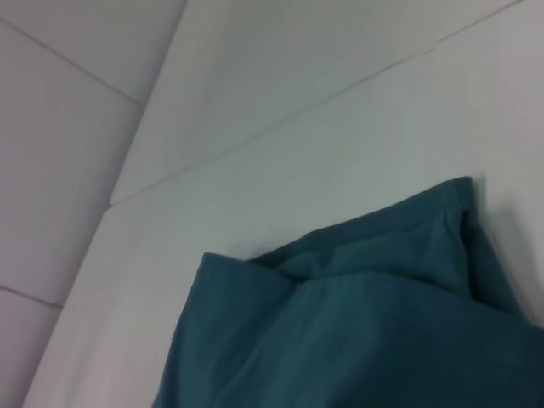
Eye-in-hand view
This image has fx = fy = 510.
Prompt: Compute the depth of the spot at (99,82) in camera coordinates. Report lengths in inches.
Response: Roughly 35.8 inches.

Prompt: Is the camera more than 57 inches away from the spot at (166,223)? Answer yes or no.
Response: no

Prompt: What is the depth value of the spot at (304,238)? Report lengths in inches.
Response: 15.0 inches.

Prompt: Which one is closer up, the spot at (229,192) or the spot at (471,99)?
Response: The spot at (471,99) is closer to the camera.

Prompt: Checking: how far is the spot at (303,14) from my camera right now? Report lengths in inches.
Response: The depth is 22.6 inches.

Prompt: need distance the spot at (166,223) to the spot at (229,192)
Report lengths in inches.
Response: I get 5.1 inches.

